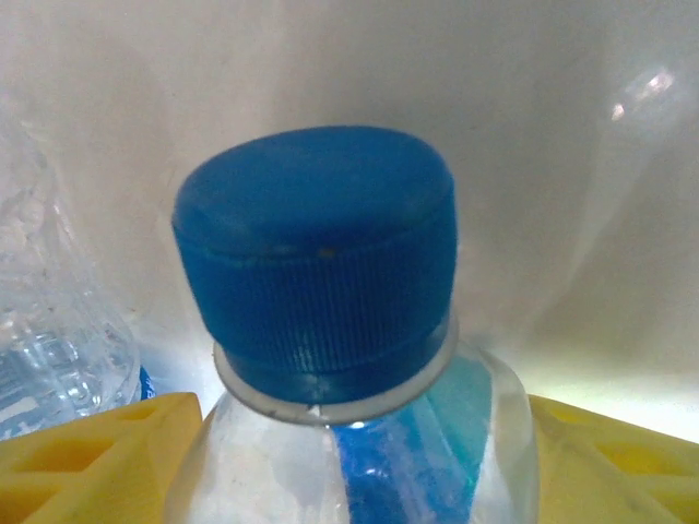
Input: please estimate depth for the spot at 411,332
Round it.
Output: Around 7 centimetres.
Input: From the viewpoint of this shot, is the spot at 382,44 under 13 centimetres away?
Output: yep
Input: What's the range from the camera to the spot at 588,165? Round it.
Output: The spot at 588,165 sits about 6 centimetres away.
Input: At what distance from the camera does the spot at 240,467 appear? Round it.
Output: Around 7 centimetres.
Input: What is the direct line distance between the spot at 660,317 and the spot at 374,201? Round it.
Output: It comes to 6 centimetres.
Input: So how far away from us is the spot at 660,317 in this picture? Round it.
Output: Depth: 8 centimetres.
